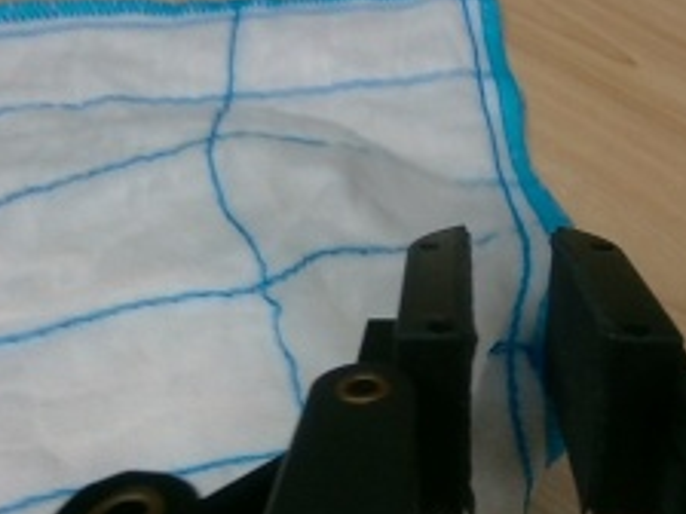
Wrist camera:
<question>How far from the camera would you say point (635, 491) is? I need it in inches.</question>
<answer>About 3.0 in</answer>
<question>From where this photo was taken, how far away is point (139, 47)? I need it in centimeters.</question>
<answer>About 23.6 cm</answer>
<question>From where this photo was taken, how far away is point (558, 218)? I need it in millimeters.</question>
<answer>About 184 mm</answer>
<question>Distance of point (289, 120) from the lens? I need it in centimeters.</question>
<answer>About 21.1 cm</answer>
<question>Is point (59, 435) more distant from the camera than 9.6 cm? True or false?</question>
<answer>True</answer>
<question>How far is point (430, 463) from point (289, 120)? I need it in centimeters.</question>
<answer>About 15.0 cm</answer>
